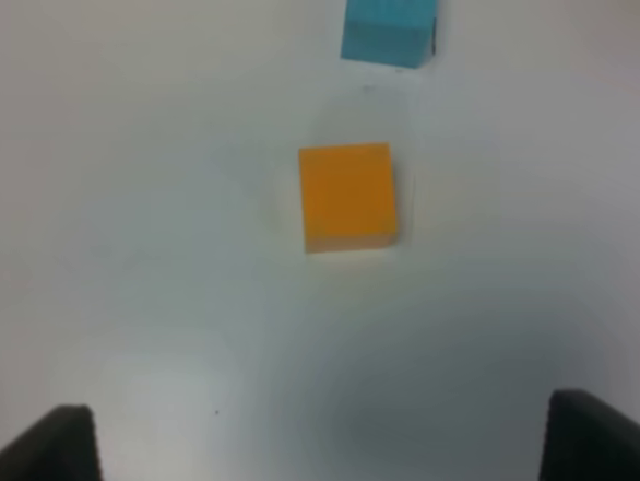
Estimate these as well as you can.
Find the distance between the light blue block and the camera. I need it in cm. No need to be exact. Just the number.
31
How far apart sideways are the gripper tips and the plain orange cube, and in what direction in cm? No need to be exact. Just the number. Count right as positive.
+3
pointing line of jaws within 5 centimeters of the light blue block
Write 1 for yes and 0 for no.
0
